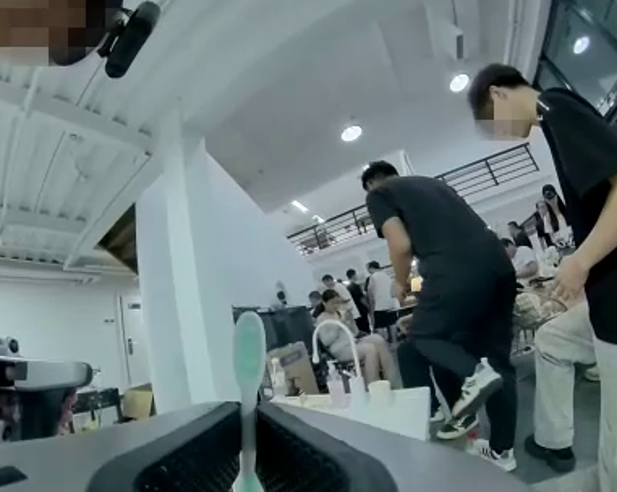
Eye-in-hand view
- Is the spot at (395, 89) more distant from the camera than 11 m?
A: No
B: Yes
- A
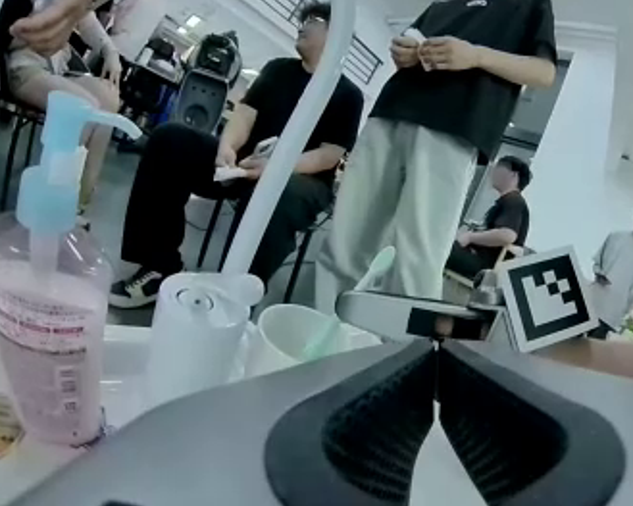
- Is the spot at (401, 99) more distant from the camera than 1.4 m?
A: No
B: Yes
- A
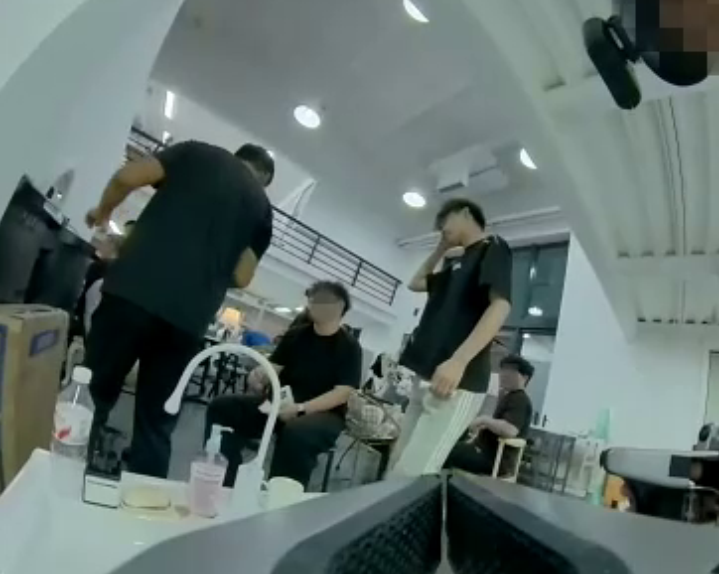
- Is the spot at (598, 356) more distant from the camera than 2 m?
A: Yes
B: No
- A
